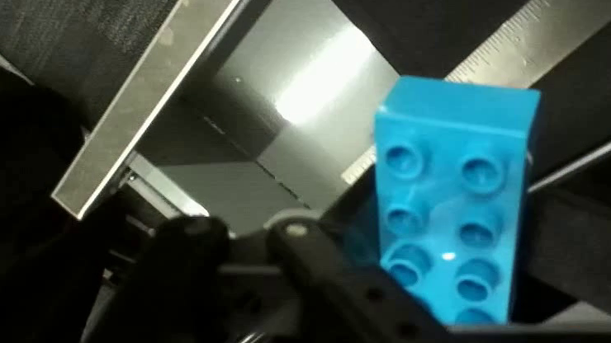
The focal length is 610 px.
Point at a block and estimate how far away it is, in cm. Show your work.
Location: (453, 210)
Edge pixels: (375, 192), (521, 212)
Size in pixels = √((521 − 375)² + (212 − 192)²) = 147 px
Physical size ≈ 3.2 cm
Depth = focal length × physical size / size in pixels = 610 × 3.2 / 147 = 13.3 cm
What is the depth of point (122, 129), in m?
0.26
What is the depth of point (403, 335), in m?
0.08
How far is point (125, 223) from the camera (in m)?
1.53
